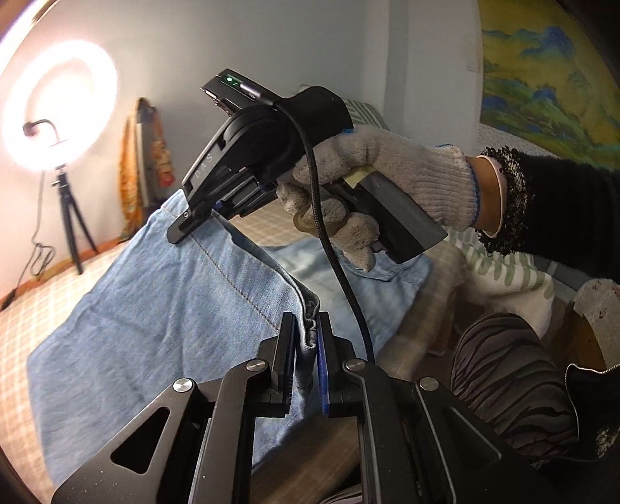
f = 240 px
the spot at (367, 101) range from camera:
102.3 centimeters.
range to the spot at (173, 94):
38.3 centimeters.
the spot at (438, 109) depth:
104.1 centimeters.
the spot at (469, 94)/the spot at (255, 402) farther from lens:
The spot at (469, 94).
